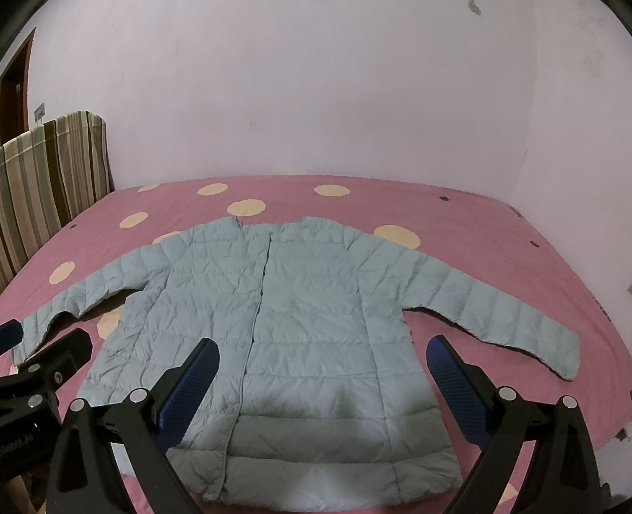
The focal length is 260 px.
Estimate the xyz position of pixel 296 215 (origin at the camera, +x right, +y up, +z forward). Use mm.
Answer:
(-48, 102, 621)

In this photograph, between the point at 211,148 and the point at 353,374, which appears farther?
the point at 211,148

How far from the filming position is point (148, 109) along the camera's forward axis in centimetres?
75.4

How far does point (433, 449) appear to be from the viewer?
0.186m

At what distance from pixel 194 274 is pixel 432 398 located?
1.296ft

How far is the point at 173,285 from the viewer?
14.73 inches

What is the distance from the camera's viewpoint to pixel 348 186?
2.577 feet

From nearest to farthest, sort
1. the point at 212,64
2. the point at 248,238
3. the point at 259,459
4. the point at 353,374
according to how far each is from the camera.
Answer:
the point at 259,459 < the point at 353,374 < the point at 248,238 < the point at 212,64

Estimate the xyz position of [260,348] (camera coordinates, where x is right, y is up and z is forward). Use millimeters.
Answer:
(-69, -112, 297)

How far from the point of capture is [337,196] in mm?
721

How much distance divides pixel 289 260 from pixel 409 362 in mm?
251

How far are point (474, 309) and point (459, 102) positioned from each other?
0.747m

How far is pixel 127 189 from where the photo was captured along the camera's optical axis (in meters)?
0.903

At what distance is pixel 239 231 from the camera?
1.610 ft

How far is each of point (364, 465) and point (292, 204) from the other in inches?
23.89

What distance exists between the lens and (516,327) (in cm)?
30.9

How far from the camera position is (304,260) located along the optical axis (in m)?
0.433

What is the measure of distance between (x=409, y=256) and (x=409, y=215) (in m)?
0.237

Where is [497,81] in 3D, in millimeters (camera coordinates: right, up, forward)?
(641, 653, 584)

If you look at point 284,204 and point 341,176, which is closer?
point 284,204

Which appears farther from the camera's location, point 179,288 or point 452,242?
point 452,242

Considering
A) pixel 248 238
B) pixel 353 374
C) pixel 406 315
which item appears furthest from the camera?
pixel 248 238

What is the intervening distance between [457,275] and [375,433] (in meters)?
0.309
